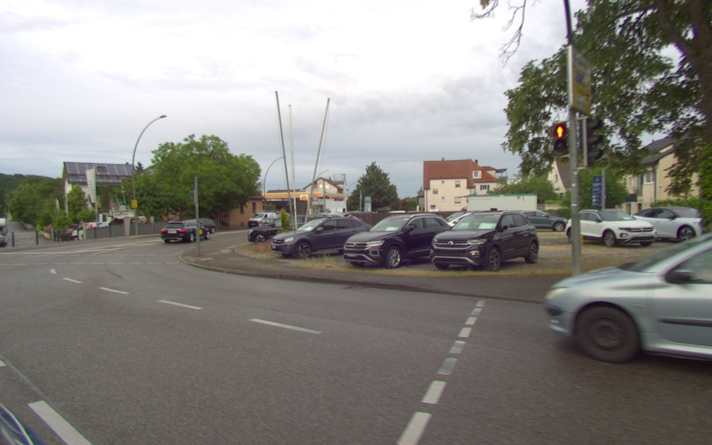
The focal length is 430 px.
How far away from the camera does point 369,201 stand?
56.9 m

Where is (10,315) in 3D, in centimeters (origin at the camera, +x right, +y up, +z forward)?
(-599, -157, 756)

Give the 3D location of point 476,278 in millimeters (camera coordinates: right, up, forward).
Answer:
(2798, -1257, 9844)

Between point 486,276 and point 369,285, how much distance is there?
9.22 ft

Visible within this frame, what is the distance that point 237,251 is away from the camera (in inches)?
848

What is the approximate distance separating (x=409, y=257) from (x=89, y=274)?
411 inches

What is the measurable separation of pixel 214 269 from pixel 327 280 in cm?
558

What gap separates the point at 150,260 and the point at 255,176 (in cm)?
3329

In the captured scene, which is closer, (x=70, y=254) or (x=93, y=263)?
(x=93, y=263)

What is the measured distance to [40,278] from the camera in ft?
43.4

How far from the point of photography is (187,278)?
1271 centimetres

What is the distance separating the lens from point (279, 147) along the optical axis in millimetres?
19718

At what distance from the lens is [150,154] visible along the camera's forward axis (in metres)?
47.0

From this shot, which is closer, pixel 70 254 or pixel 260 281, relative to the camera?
pixel 260 281

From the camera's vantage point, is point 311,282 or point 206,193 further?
point 206,193

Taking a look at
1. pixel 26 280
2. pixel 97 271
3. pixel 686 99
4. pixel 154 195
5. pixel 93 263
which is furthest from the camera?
pixel 154 195

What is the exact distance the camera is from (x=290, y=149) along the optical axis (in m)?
21.8

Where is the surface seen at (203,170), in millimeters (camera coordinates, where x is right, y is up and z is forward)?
(-15341, 5068, 43608)

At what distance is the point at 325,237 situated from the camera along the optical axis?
1650 cm

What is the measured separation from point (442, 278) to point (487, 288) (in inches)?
65.9

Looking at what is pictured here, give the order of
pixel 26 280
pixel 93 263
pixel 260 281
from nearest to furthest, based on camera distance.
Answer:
pixel 260 281, pixel 26 280, pixel 93 263

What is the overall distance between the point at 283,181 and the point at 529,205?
2655 centimetres

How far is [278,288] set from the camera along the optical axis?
10194 millimetres
